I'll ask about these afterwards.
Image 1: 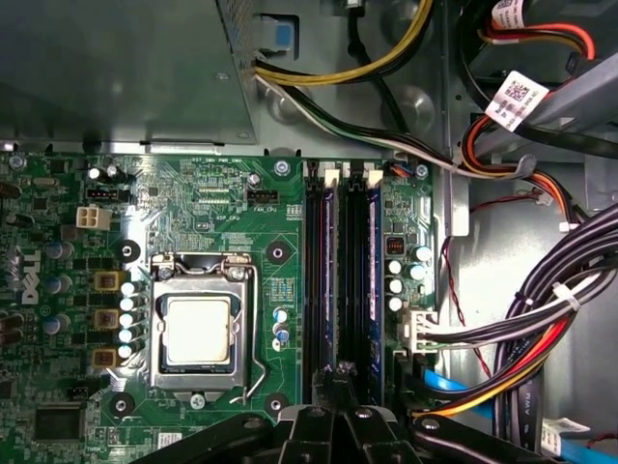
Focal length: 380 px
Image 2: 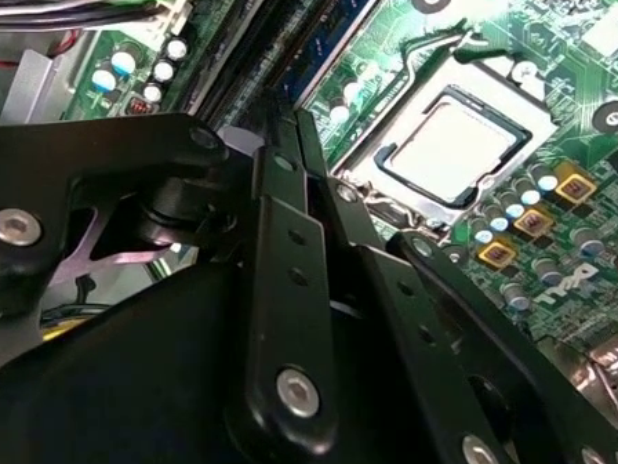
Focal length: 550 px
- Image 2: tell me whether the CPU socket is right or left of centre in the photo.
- Right
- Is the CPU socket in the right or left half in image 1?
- Left
